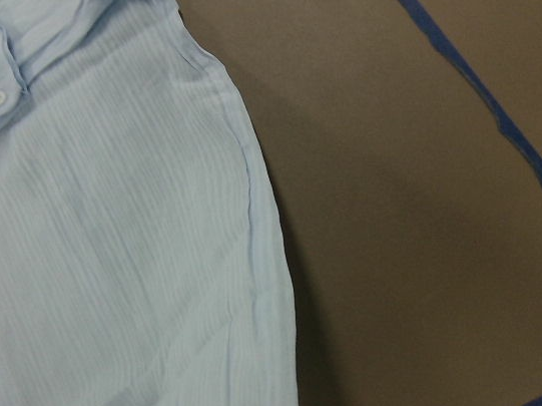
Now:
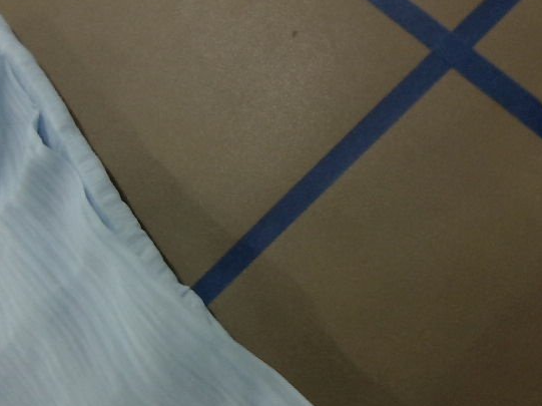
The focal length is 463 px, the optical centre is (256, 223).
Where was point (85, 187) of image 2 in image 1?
out of view
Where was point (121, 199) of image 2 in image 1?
out of view
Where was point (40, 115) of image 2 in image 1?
out of view
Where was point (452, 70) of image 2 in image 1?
out of view
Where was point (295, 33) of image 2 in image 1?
out of view
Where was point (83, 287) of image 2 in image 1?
out of view
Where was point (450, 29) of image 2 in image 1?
out of view
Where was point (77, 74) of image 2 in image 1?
out of view
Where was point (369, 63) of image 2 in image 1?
out of view
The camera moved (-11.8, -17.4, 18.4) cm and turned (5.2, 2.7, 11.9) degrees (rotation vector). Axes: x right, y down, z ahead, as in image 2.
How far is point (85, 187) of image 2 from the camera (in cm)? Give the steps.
Match in image 1: out of view, so can't triangulate
Depth ≈ 18.5 cm
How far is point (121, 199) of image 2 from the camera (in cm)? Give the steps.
Match in image 1: out of view, so can't triangulate
Depth ≈ 19.0 cm
